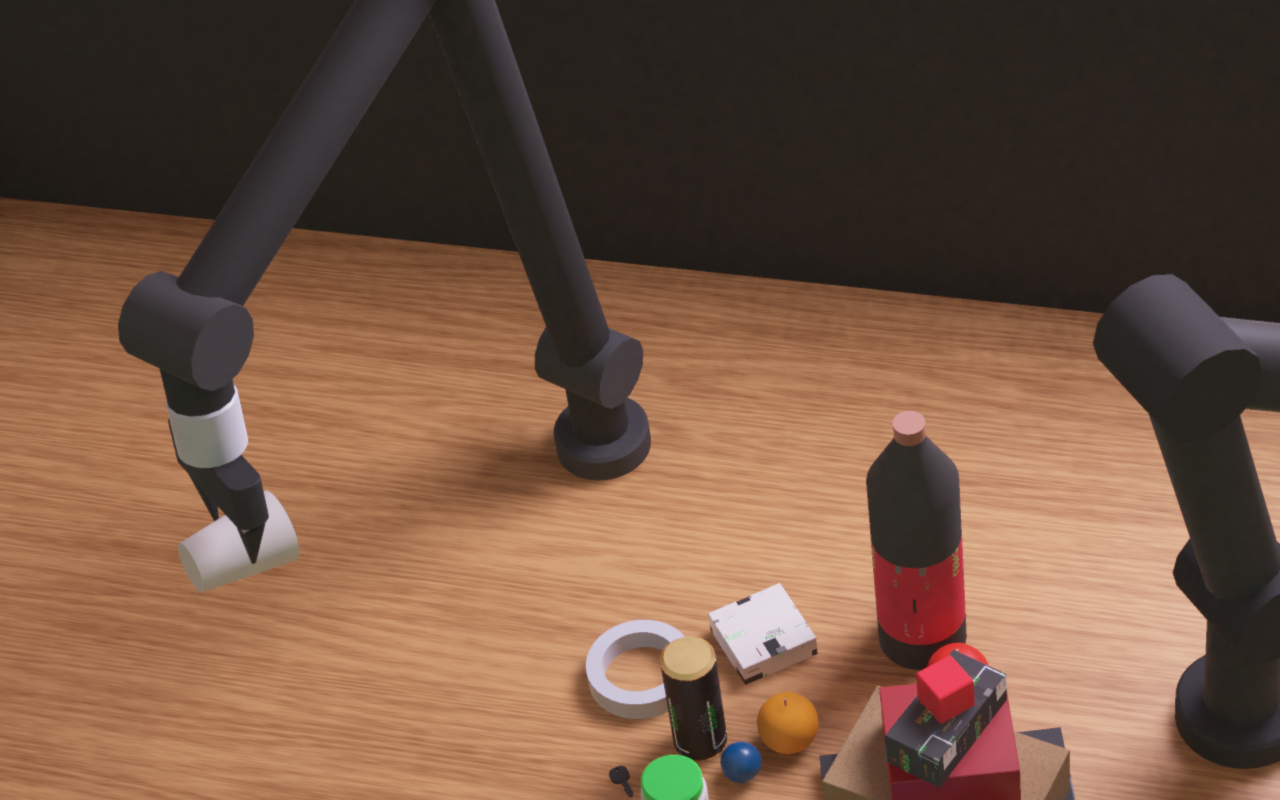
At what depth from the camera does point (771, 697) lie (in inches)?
111.91

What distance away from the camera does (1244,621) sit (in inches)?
103.29

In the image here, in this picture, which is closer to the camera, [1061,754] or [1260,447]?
[1061,754]

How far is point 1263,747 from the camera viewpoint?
2.756 meters

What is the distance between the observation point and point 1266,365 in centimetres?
240.1

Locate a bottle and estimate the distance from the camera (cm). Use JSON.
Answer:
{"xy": [916, 546], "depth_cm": 277.2}

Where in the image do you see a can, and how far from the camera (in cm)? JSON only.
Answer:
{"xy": [693, 698], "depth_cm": 278.4}

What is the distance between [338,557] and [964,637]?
670 millimetres

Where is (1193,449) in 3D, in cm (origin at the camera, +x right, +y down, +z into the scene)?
(46.3, 4.1, 245.5)

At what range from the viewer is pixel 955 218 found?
3177 mm

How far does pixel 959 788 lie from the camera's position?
2.661 metres

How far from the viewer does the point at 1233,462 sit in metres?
2.482

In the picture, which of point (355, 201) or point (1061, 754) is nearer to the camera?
point (1061, 754)

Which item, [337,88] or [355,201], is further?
[355,201]

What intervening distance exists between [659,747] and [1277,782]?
23.32 inches

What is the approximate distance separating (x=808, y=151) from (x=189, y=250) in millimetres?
779

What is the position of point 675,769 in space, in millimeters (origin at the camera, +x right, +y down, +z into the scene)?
(33, 342, 2713)

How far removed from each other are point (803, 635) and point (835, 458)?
26.6 cm

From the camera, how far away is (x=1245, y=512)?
2.536 m
